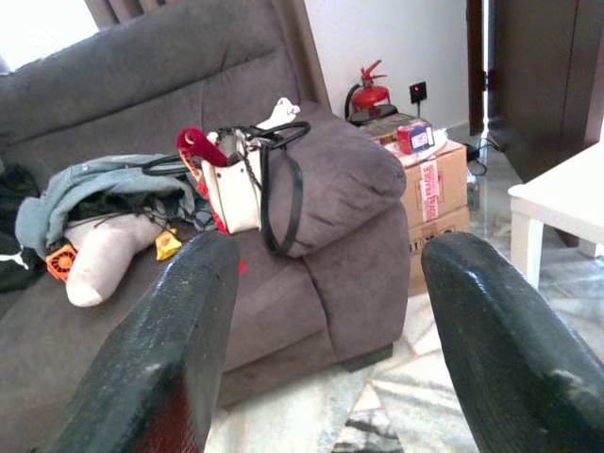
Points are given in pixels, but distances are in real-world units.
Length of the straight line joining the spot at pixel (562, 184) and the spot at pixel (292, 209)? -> 0.634 m.
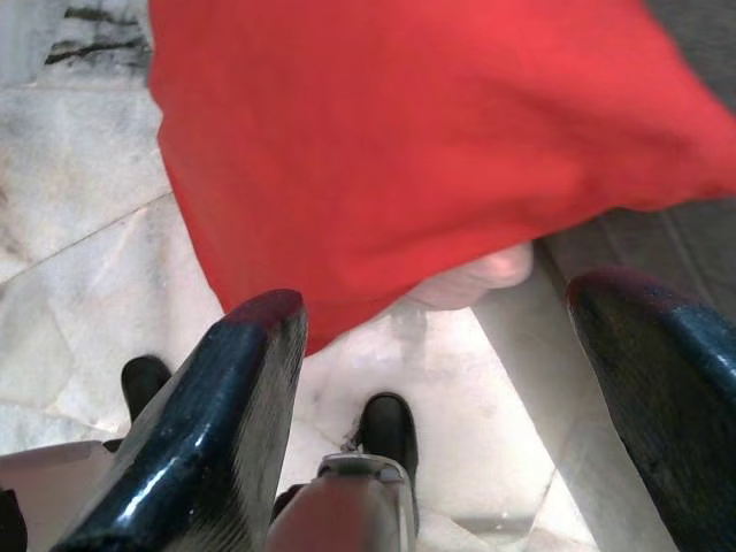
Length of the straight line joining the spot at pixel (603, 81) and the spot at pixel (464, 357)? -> 0.482 m.
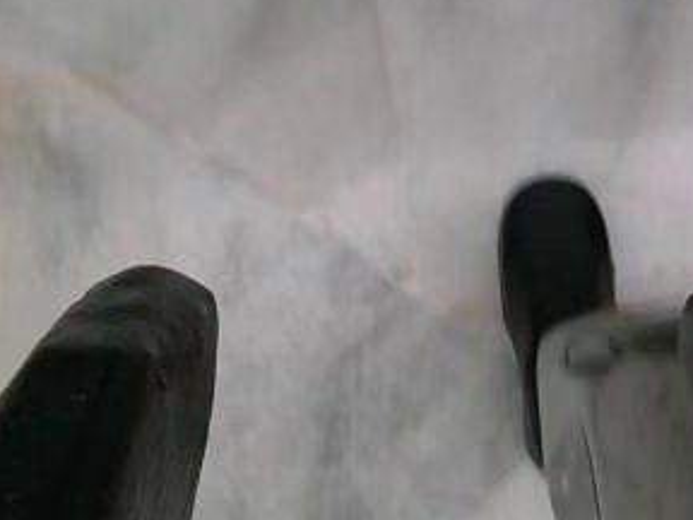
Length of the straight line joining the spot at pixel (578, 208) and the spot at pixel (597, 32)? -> 0.115 m.
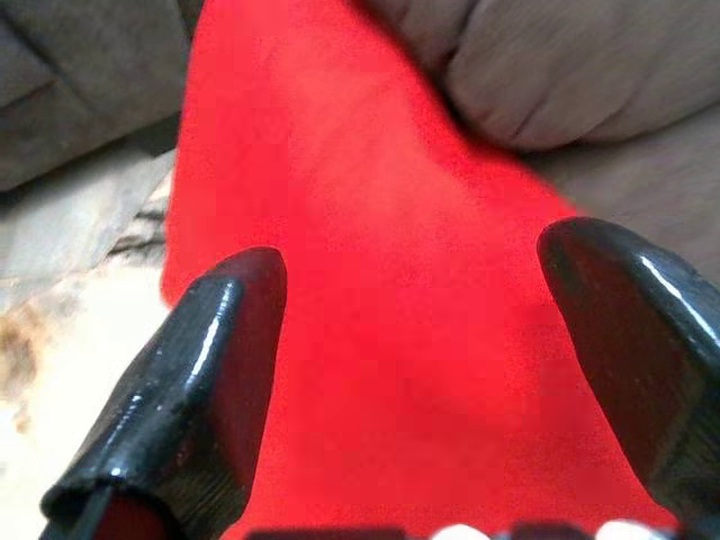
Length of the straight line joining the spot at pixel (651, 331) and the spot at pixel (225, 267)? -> 0.068 m.
